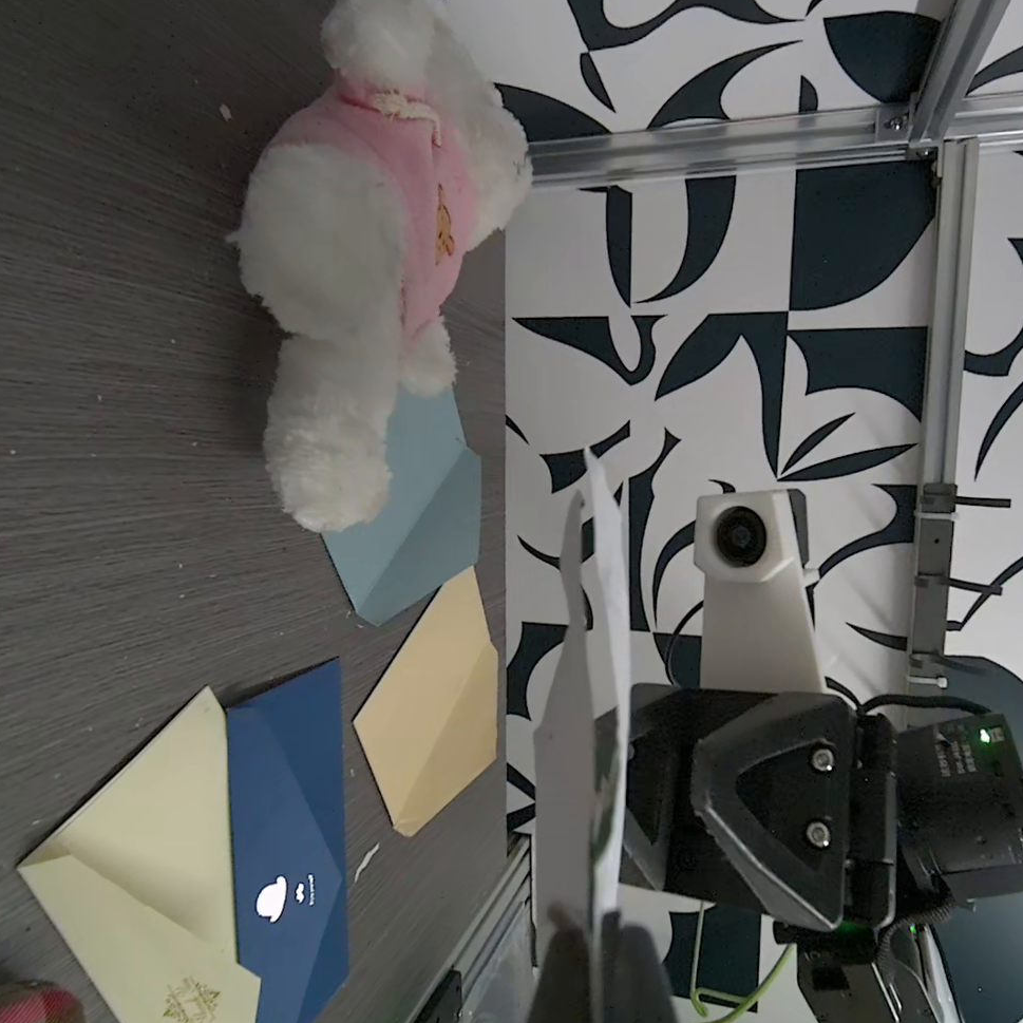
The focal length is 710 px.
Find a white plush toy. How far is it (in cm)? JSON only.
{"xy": [365, 235], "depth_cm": 27.6}
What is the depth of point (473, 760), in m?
0.718
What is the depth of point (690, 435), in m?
0.775
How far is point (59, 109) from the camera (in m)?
0.283
